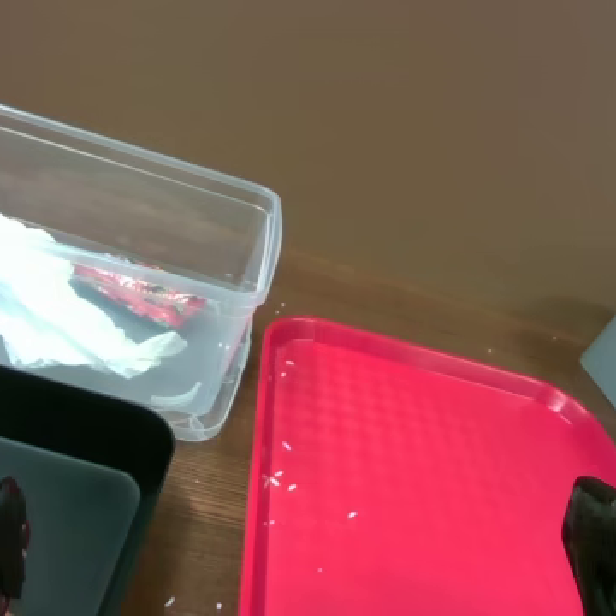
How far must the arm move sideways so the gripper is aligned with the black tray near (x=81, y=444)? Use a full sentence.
To be in line with the black tray near (x=81, y=444), the fingertips should slide 115 millimetres to the left.
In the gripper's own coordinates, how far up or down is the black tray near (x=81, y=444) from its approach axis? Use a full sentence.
The up/down offset of the black tray near (x=81, y=444) from the tool axis, in gripper coordinates, is 120 millimetres down.
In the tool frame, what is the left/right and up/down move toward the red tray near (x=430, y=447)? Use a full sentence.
To center the red tray near (x=430, y=447) on the tool axis, the gripper moves 93 millimetres to the right and 190 millimetres down.
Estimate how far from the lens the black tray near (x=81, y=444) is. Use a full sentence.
The z-distance from the camera to the black tray near (x=81, y=444) is 292 millimetres.
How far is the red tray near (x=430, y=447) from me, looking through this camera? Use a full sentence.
The camera is separated from the red tray near (x=430, y=447) by 396 millimetres.
